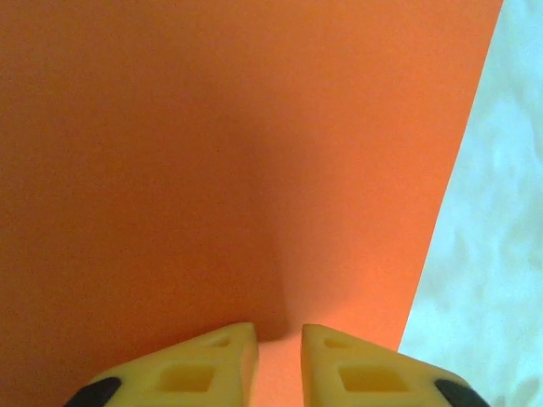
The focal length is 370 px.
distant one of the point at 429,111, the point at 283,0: The point at 429,111
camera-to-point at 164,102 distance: 0.071 metres
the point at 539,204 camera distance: 0.141 metres
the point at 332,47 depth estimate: 0.084 metres
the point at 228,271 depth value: 0.085 metres
